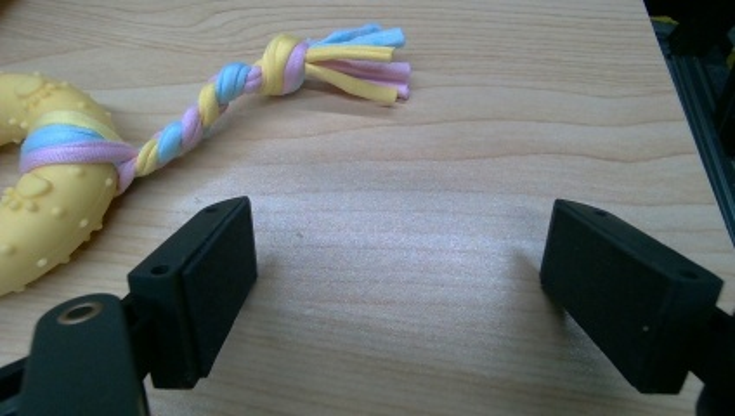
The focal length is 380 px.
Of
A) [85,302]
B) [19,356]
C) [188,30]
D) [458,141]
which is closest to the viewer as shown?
[85,302]

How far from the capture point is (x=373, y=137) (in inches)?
4.82

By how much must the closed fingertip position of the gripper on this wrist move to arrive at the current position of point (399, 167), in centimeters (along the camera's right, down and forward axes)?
(0.1, -1.9, 0.5)

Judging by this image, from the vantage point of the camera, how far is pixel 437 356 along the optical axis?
0.093 m

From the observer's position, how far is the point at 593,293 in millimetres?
73

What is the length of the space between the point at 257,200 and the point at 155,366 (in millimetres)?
57

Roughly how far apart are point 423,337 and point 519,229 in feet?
0.137

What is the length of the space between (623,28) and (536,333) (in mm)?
129

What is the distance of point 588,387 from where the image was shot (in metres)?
0.089

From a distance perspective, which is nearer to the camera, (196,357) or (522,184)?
(196,357)

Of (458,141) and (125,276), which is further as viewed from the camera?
(458,141)

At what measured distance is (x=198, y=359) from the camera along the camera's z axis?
66 millimetres

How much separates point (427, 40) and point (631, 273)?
112 mm

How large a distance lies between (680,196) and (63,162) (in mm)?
171

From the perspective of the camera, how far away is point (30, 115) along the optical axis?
101 mm

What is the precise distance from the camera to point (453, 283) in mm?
101

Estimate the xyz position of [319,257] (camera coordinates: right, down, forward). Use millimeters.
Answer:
(-13, 14, 104)

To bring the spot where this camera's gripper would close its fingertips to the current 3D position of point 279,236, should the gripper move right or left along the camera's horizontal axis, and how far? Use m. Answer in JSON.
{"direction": "left", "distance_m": 0.033}

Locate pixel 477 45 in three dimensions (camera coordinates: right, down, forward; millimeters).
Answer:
(42, -61, 143)

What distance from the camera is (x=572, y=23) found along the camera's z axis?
0.149 m

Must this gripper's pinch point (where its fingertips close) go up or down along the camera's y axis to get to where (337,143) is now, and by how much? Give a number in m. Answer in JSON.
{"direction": "up", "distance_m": 0.027}

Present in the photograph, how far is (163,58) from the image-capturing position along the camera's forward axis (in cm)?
14.0

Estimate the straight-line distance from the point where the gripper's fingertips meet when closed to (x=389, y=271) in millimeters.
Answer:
15

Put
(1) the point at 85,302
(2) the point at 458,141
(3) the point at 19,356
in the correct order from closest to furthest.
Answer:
1. (1) the point at 85,302
2. (3) the point at 19,356
3. (2) the point at 458,141

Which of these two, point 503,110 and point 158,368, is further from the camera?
point 503,110

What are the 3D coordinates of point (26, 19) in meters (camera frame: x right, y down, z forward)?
(-0.136, -0.075, 0.150)

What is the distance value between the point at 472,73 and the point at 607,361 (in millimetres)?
99
